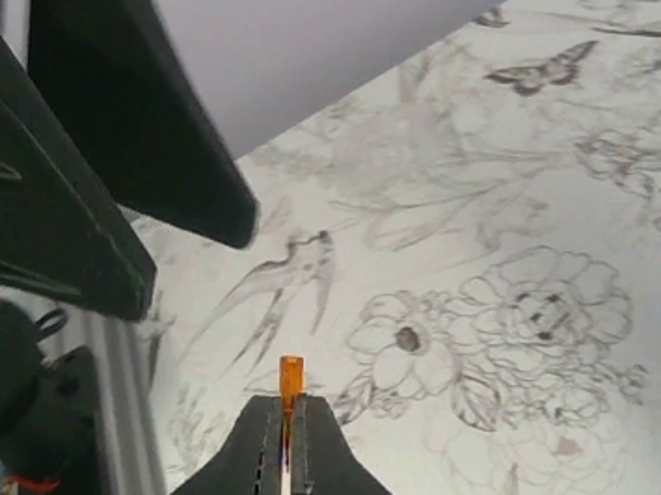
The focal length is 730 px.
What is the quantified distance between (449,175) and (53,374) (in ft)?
1.154

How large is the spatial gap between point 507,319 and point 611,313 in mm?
60

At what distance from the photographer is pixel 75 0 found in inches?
7.59

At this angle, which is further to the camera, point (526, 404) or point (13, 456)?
point (13, 456)

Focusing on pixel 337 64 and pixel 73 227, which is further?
pixel 337 64

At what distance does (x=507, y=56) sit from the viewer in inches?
26.22

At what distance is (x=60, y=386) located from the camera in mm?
558

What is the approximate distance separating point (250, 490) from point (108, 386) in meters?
0.500

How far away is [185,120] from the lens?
0.633 feet

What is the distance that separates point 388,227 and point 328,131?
17.1cm

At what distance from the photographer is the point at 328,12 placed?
721 millimetres

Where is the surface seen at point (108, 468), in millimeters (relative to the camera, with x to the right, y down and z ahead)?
(-155, 154, 492)

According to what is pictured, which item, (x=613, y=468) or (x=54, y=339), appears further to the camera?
(x=54, y=339)

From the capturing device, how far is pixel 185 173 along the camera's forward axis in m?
0.197

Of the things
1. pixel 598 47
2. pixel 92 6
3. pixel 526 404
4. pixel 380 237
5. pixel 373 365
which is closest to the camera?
pixel 92 6

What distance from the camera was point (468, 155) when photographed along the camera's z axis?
1.932 feet

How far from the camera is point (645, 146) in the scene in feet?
1.698

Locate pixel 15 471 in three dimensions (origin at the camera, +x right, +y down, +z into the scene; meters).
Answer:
(-0.218, 0.155, 0.481)

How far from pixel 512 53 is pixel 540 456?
40.2 cm

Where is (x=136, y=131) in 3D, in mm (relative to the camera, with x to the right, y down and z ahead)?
(-52, -31, 198)

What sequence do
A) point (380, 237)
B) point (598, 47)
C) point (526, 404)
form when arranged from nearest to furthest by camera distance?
point (526, 404) < point (380, 237) < point (598, 47)

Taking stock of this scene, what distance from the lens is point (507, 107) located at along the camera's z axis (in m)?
0.614

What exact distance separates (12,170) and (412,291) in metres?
0.384
